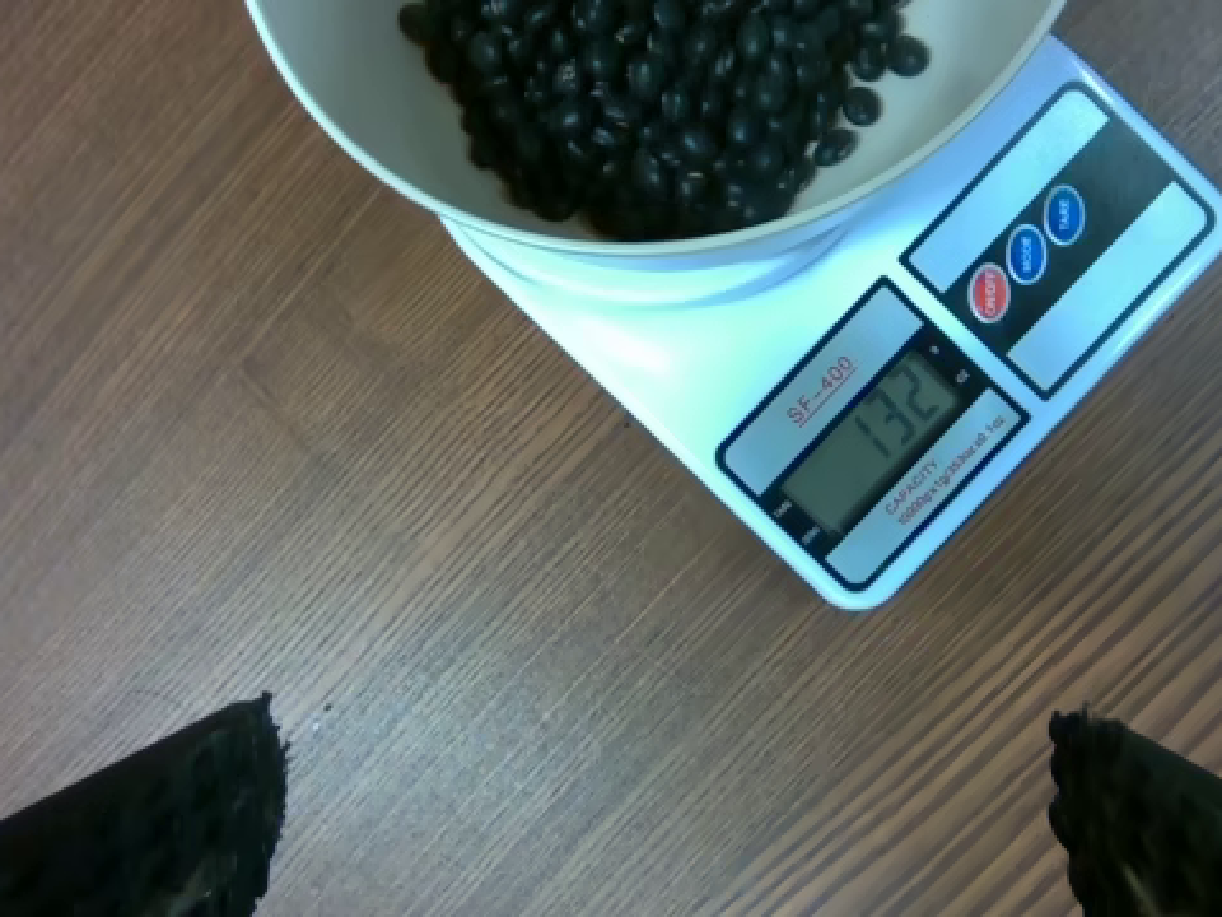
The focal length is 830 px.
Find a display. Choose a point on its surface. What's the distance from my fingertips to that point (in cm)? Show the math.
Where the fingertips would meet: pixel (679, 754), depth ≈ 9.5 cm
Display: pixel (884, 431), depth ≈ 22.3 cm
Forward = object depth - fingertip depth = 22.3 - 9.5 = 12.8 cm
Right of the fingertips ≈ 5.4 cm
Down from the fingertips ≈ -4.2 cm
Distance = sqrt(forward^2 + right^2 + down^2) = sqrt(12.8^2 + 5.4^2 + (-4.2)^2) = 14.5 cm
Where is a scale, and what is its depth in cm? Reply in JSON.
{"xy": [851, 370], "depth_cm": 22.2}
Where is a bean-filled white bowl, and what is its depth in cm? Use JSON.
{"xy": [375, 100], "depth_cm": 18.2}
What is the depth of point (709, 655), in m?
0.243
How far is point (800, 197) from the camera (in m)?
0.204
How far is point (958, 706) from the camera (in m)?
0.236
